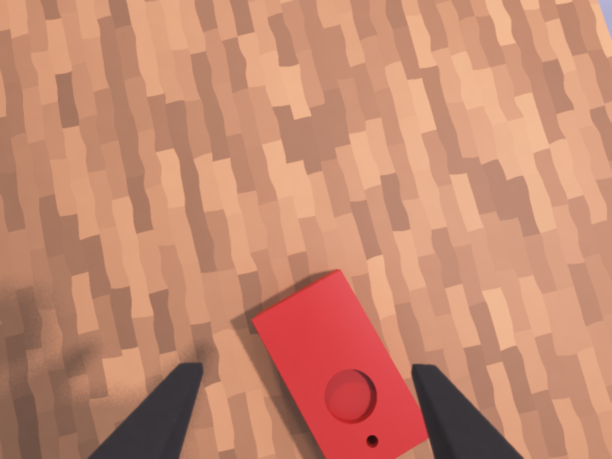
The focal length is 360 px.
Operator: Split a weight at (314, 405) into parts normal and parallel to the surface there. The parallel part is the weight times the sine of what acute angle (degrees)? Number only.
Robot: 0
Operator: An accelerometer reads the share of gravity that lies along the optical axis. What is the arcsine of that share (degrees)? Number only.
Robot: 84
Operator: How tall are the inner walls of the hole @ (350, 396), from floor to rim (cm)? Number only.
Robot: 0.6
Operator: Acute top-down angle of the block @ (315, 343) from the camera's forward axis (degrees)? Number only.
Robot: 32
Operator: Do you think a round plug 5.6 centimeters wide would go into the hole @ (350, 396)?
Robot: No.
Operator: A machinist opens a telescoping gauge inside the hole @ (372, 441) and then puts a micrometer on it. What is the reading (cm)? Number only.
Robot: 0.7
